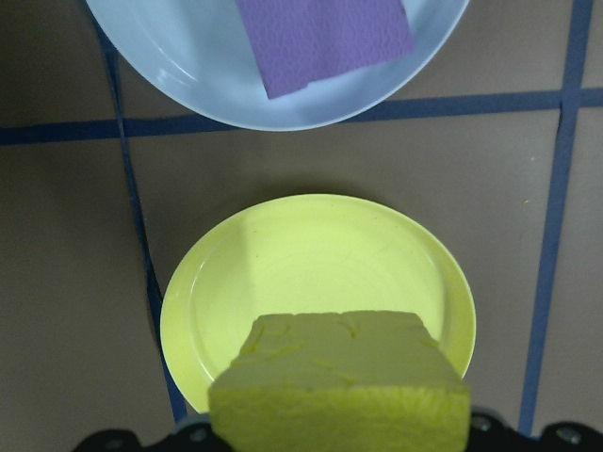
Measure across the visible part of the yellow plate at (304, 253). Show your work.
Physical size ≈ 19.5 cm
Edge pixels: (161, 316), (462, 273)
Size in the image = √((462 − 161)² + (316 − 273)²) = 304 px
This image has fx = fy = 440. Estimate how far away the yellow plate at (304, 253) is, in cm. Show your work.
Distance from the camera = focal length × physical size / size in the image = 440 × 19.5 / 304 = 28.2 cm
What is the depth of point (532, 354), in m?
0.311
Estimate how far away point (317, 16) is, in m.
0.220
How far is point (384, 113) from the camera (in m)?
0.250
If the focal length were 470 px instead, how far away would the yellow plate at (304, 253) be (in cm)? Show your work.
Distance from the camera = focal length × physical size / size in the image = 470 × 19.5 / 304 = 30.1 cm
